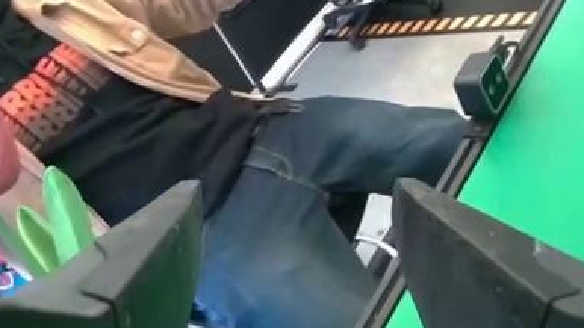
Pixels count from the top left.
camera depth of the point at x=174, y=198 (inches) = 3.5
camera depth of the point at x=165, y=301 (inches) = 3.0
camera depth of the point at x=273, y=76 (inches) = 101.7
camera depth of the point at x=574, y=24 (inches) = 20.8
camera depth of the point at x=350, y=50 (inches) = 96.5
